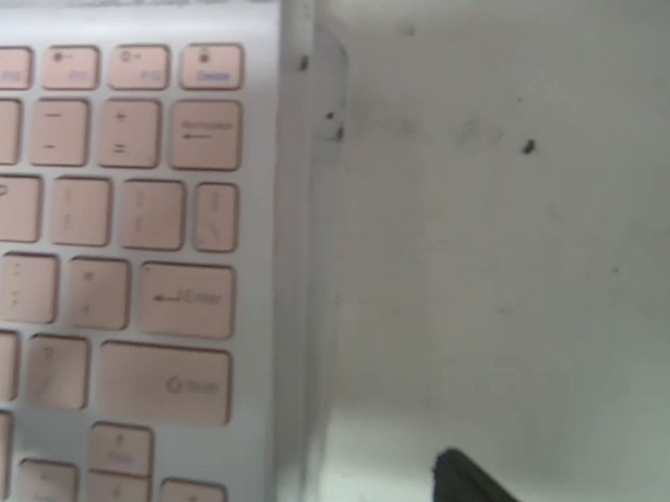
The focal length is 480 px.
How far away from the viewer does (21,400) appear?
0.321ft

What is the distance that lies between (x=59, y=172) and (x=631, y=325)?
5.61 inches

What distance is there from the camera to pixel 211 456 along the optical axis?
0.338 feet

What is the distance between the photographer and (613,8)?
0.465 feet

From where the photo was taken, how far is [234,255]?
0.341 feet

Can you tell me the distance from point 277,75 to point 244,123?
0.042 feet

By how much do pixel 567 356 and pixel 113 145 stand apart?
12.1 cm

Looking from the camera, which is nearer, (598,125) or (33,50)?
(33,50)

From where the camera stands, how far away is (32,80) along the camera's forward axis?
0.322 ft

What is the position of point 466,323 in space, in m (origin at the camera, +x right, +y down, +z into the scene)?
(0.030, 0.016, 0.138)

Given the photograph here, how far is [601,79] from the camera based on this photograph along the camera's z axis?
14.1cm

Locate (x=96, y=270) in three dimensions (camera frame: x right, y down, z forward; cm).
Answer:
(-5.3, 0.5, 10.0)

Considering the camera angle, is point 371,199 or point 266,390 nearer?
point 266,390

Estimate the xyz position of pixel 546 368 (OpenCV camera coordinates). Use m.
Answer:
(0.049, 0.026, 0.141)

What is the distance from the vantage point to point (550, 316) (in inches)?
5.55

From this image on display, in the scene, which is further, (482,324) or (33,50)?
(482,324)

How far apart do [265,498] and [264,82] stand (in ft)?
0.28

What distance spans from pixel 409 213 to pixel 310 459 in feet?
0.21

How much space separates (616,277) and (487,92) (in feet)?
0.17

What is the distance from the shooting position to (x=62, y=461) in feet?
0.33

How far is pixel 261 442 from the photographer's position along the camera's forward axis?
10.5 centimetres
